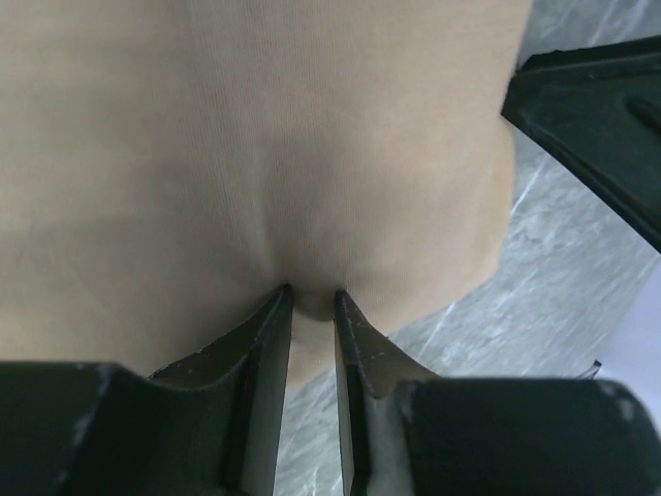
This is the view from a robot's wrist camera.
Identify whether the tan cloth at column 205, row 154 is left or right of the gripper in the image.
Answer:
left
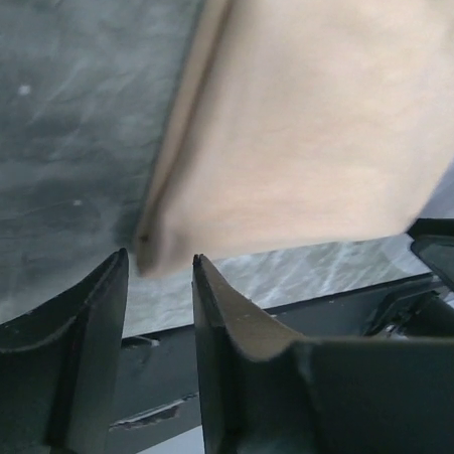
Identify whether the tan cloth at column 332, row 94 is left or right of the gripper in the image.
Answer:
right
